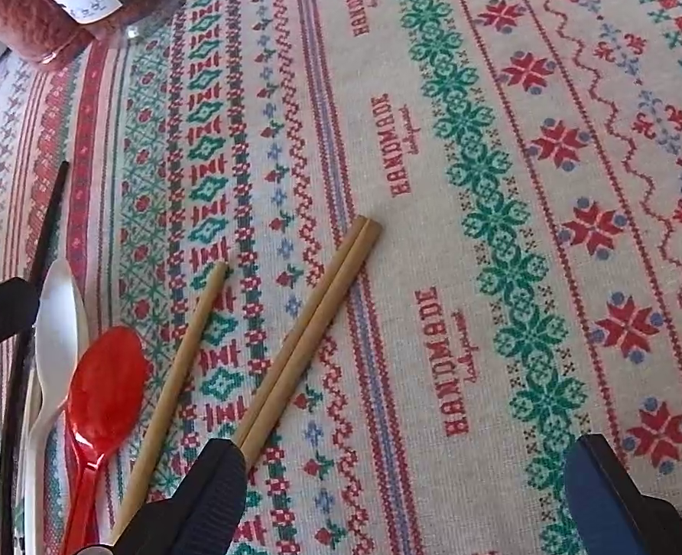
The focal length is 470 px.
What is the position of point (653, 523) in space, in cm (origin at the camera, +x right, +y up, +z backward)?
(5.0, -4.1, -7.5)

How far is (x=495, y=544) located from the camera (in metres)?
0.12

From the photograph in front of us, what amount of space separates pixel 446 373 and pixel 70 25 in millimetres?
260

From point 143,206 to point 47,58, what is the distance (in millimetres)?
141

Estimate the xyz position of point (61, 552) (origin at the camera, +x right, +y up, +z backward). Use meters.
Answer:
(-0.107, -0.099, -0.172)

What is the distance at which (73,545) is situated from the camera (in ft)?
0.56

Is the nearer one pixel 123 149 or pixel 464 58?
pixel 464 58

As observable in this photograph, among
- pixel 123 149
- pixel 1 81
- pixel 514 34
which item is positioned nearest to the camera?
pixel 514 34

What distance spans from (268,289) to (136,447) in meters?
0.07

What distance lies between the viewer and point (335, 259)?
6.50 inches

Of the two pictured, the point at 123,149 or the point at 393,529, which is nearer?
the point at 393,529

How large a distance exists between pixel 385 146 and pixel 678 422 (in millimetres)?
118

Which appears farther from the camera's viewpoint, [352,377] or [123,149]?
[123,149]

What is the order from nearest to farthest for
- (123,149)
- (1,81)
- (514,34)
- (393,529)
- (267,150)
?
(393,529) → (514,34) → (267,150) → (123,149) → (1,81)

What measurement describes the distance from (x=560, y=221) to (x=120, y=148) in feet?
0.59

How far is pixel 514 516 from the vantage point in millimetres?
124

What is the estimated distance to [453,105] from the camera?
0.556ft

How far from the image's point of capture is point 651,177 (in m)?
0.14

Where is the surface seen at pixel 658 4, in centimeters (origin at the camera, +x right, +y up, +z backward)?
(10.5, 9.4, -15.2)

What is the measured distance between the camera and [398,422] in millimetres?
144

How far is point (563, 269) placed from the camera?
0.14 m

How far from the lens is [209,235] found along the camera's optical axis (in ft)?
0.62

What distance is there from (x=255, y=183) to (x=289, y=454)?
0.298ft
